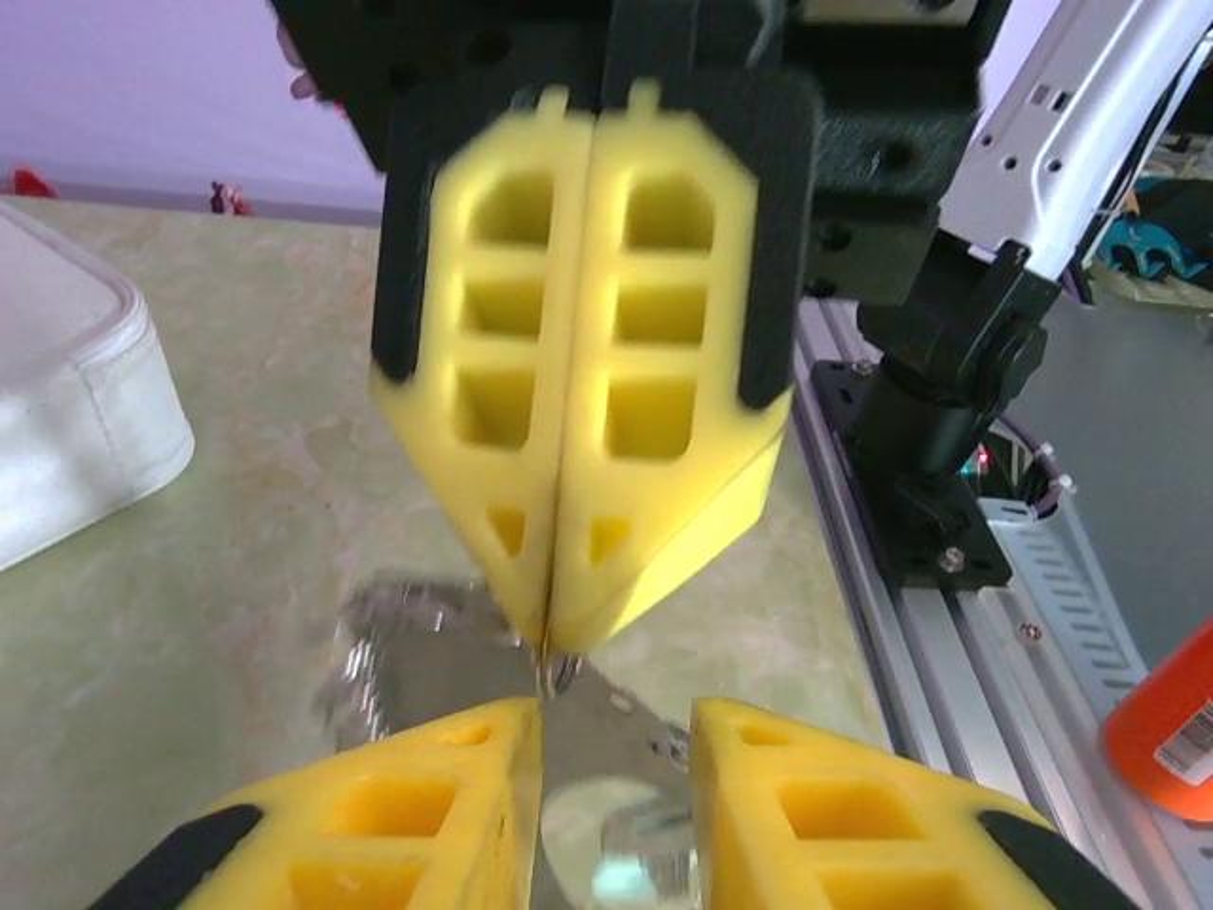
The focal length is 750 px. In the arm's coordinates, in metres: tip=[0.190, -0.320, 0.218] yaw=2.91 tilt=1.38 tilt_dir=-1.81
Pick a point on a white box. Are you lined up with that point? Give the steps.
White box: at (95, 427)
Where the gripper would land if lowered straight down: (615, 687)
Offset right in the image ≈ -0.232 m
Offset up in the image ≈ 0.208 m
Image right, in the arm's axes = (cos(yaw), sin(yaw)) = (cos(2.91), sin(2.91)) = (-0.973, 0.230)
Image up, in the arm's axes = (-sin(yaw), cos(yaw)) = (-0.230, -0.973)
Move = offset right * image right + offset up * image up = -0.232 * (-0.973, 0.230) + 0.208 * (-0.230, -0.973) = (0.178, -0.256) m
Goal = tip + move = (0.190, -0.320) + (0.178, -0.256) = (0.368, -0.576) m
Distance to move = sqrt(0.178^2 + (-0.256)^2) = 0.312 m
Lined up (within 0.02 m)? 0.312 >= 0.02, so no
